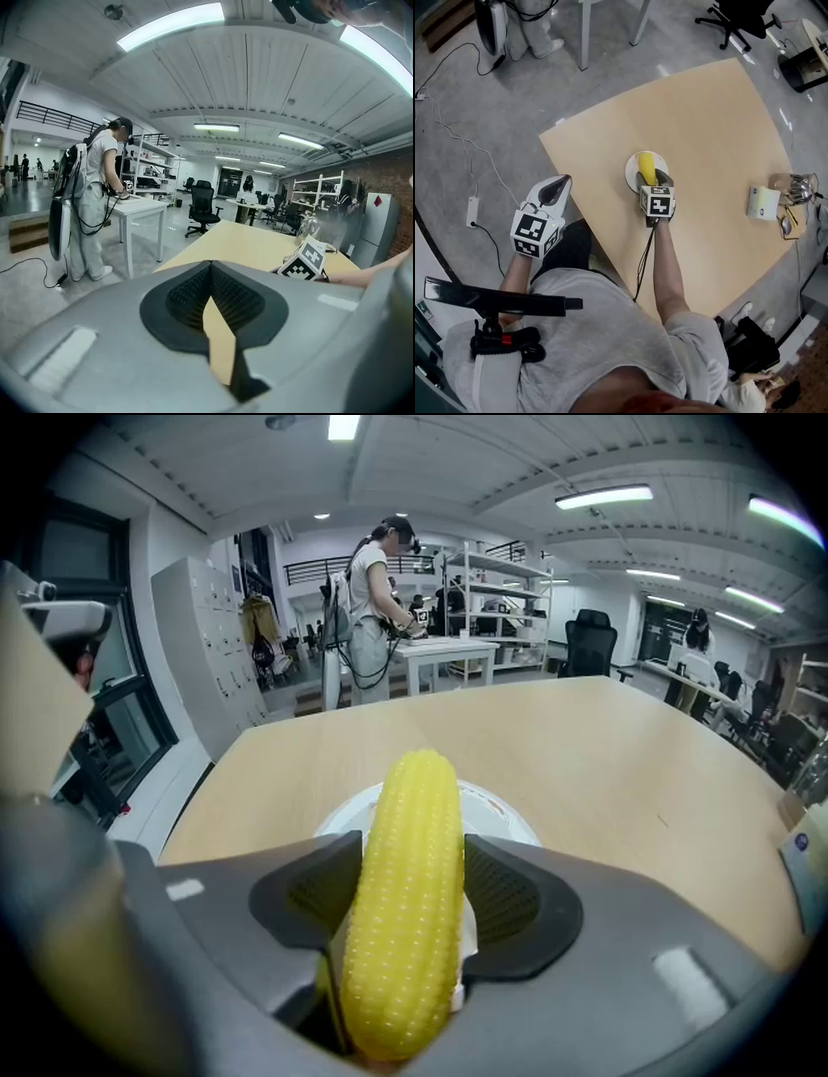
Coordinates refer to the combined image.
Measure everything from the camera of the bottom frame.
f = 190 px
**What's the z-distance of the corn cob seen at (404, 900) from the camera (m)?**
0.08

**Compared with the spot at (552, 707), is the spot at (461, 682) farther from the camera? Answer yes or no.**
yes

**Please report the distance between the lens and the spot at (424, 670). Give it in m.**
3.00

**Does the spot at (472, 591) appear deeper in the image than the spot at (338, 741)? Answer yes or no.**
yes

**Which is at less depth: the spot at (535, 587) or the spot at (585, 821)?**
spot at (585, 821)

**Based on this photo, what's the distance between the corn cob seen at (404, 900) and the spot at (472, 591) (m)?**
3.65

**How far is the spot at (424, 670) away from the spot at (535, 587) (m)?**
2.72

